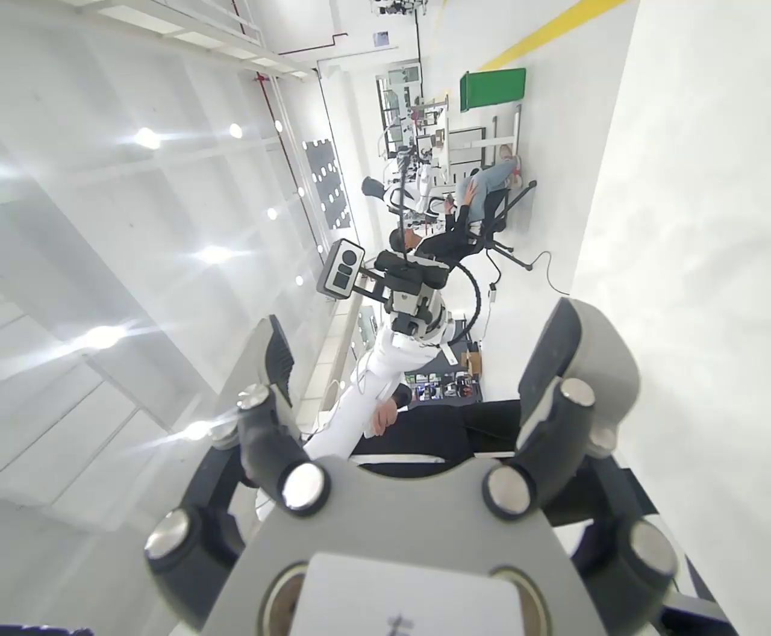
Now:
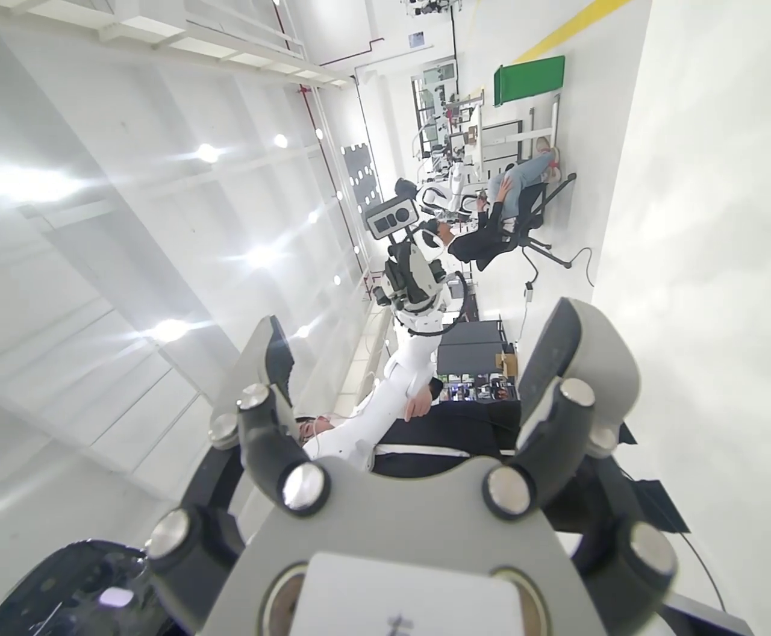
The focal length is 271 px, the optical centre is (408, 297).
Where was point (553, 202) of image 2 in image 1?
[515, 207]
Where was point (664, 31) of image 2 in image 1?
[650, 42]
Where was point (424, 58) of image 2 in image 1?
[388, 58]
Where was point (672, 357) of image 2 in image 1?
[653, 362]
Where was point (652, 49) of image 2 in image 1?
[636, 60]
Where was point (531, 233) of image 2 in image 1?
[495, 237]
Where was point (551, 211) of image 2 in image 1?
[513, 215]
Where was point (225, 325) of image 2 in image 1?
[171, 331]
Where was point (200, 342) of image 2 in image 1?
[138, 351]
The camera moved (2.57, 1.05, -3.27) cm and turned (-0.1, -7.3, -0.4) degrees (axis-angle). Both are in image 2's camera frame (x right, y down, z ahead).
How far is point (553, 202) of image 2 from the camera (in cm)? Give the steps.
In image 1: (515, 207)
Lens distortion: small
Corrected for the turn = (515, 207) rotated by (0.1, 7.3, 0.4) degrees = (558, 202)
Disparity in x = 558 - 553 = 5 px, too small to triangulate
Estimated depth ~ 249.4 cm
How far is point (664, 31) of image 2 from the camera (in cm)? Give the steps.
In image 1: (650, 42)
Lens distortion: small
Corrected for the turn = (650, 42) rotated by (0.1, 7.3, 0.4) degrees = (723, 8)
Disparity in x = 723 - 664 = 59 px
Pixels from centre = 723 - 408 = 315 px
Depth = (focal length * move right - pixels from centre * move ahead) / disparity = (271 * 2.57 - 315 * (-3.27)) / 59 = (696.47 - (-1030.05)) / 59 = 1726.52 / 59 = 29.3 cm
